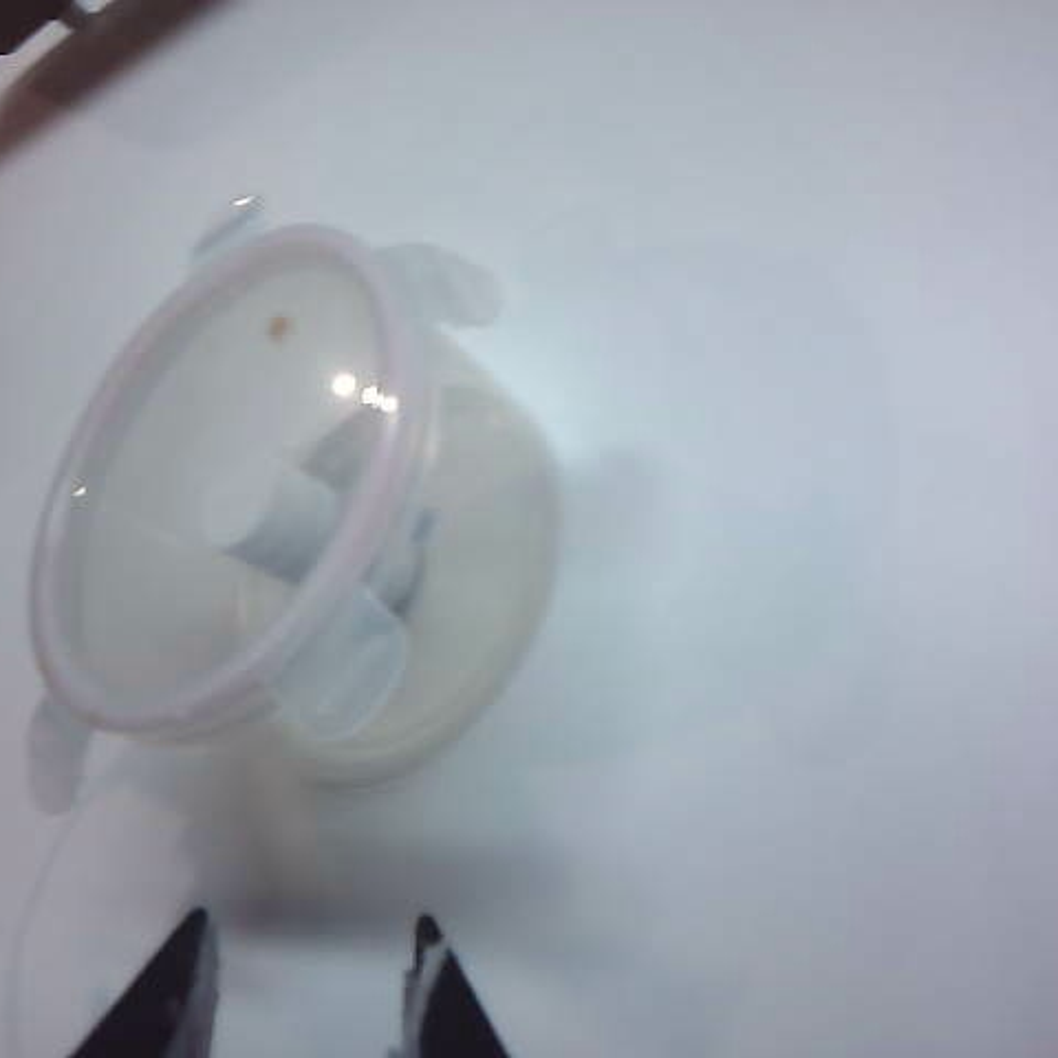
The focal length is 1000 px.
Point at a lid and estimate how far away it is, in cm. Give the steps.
Pixel: (234, 479)
Edge pixels: (91, 722), (367, 252)
Apparent size = sqrt((367 - 91)^2 + (722 - 252)^2) = 545 px
Real size: about 14.7 cm
Distance from the camera = focal length * real size / apparent size = 1000 * 14.7 / 545 = 27.0 cm
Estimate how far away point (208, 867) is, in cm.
34.1
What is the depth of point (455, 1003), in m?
0.084
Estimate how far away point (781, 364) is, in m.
0.270
